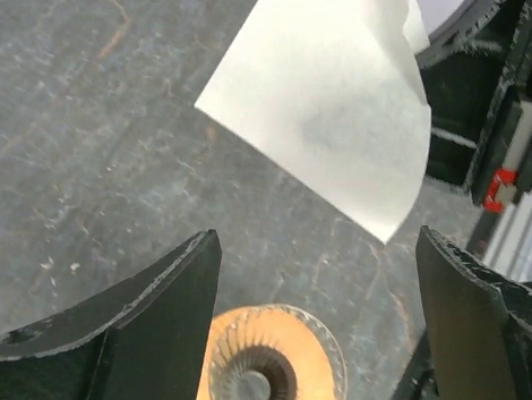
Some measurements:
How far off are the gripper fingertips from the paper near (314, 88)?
8.8 centimetres
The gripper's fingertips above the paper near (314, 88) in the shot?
no
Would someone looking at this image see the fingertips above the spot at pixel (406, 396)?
yes
